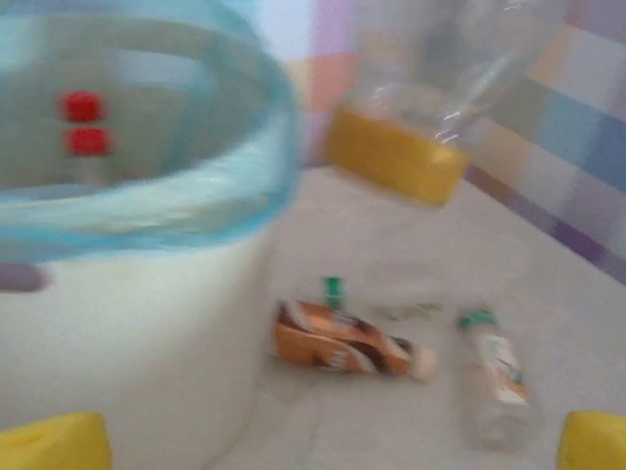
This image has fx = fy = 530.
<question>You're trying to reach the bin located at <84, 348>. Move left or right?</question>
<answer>Left.</answer>
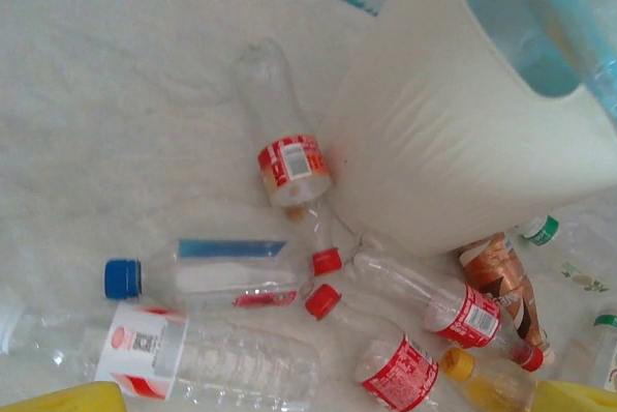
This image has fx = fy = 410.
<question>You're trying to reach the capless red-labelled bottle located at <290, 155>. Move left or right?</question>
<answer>Left.</answer>
